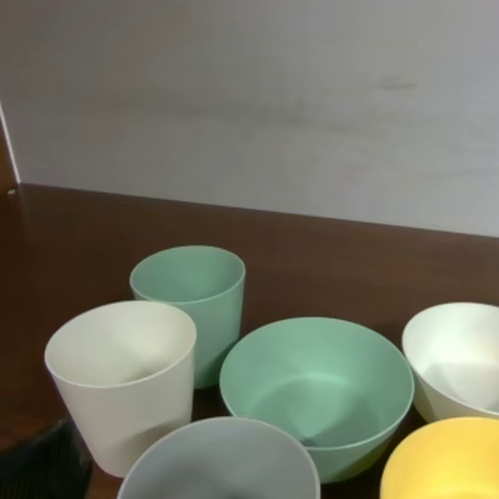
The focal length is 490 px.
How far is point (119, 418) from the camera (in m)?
0.253
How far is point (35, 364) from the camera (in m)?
0.372
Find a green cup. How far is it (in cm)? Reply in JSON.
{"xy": [190, 277], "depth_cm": 37.1}
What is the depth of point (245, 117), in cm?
60.4
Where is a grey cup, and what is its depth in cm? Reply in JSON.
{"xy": [220, 483], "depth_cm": 22.7}
